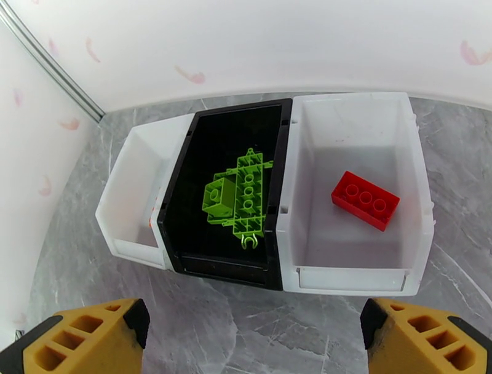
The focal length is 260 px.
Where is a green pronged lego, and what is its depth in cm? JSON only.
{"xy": [246, 219], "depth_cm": 26.4}
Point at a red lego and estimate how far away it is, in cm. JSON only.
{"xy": [361, 197], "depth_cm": 23.4}
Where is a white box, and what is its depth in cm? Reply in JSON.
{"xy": [365, 134], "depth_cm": 26.0}
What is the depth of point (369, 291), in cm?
18.3
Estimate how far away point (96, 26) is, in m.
0.36
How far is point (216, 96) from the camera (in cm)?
43.7
